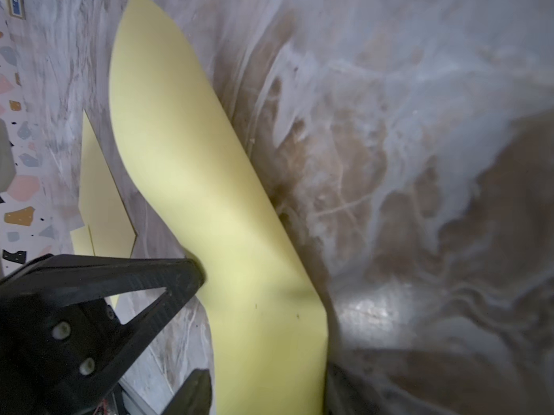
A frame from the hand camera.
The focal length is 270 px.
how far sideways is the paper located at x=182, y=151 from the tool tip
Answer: It comes to 0.032 m to the left.
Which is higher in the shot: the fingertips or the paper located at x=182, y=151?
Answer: The paper located at x=182, y=151 is higher in the shot.
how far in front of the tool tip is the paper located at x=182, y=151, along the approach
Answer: Roughly 0.035 m.
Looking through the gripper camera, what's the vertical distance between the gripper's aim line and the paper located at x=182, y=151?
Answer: Go 0.069 m up.
